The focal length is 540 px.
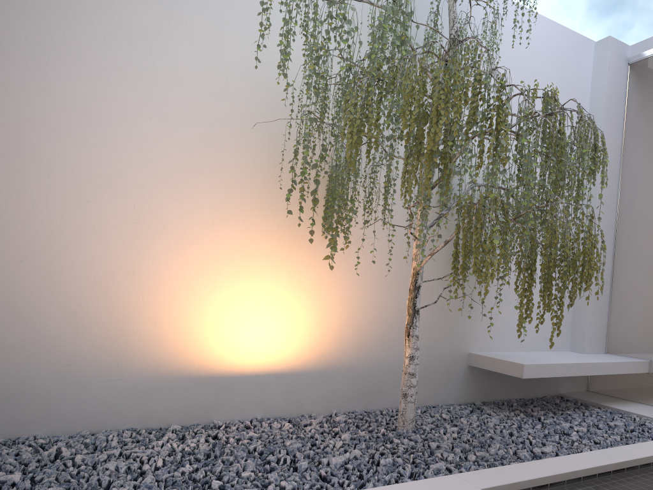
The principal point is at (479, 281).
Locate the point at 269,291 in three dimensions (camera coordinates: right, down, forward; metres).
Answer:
(-1.33, 0.06, 3.44)

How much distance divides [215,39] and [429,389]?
9.10 feet

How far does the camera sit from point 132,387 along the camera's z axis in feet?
9.90

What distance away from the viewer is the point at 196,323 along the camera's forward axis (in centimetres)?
320

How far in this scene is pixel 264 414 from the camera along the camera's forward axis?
11.3ft

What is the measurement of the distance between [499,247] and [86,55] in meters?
2.45

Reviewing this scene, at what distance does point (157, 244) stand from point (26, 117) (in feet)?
2.79

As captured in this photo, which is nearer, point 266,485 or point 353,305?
point 266,485

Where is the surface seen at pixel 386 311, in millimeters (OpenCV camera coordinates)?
(-661, 218, 3931)

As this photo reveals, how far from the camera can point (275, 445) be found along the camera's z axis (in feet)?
9.47

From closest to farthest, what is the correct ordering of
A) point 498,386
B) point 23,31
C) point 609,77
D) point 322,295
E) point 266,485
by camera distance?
point 266,485 < point 23,31 < point 322,295 < point 498,386 < point 609,77

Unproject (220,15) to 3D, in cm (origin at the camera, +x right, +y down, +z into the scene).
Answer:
(-158, -160, 323)

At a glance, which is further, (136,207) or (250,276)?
(250,276)

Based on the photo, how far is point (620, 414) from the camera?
4.36 m

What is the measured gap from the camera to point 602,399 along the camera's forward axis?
4824 mm

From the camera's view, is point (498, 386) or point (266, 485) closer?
point (266, 485)

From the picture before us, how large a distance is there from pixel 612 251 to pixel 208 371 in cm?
353

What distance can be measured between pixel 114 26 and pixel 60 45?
0.93ft

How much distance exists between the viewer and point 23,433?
9.01ft

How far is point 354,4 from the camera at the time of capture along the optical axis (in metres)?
3.72

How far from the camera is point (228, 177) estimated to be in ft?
10.8

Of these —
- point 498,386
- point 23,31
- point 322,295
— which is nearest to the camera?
point 23,31

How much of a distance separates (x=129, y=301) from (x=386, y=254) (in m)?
1.60
